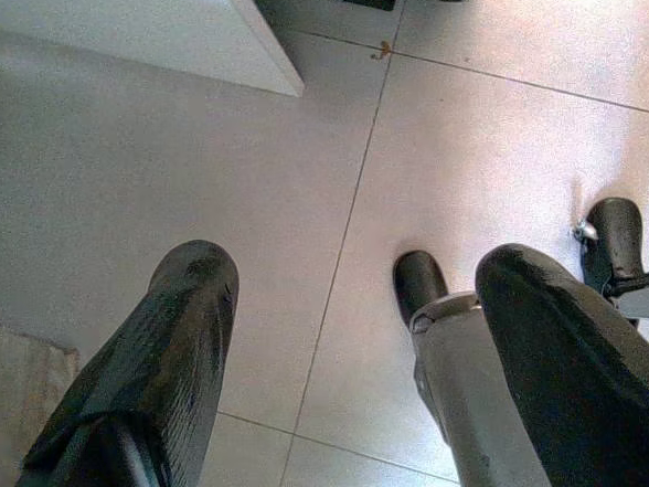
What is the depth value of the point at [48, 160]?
673 millimeters
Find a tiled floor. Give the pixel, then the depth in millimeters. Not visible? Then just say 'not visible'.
[307, 140], 615 millimeters
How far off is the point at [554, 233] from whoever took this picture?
595 millimeters
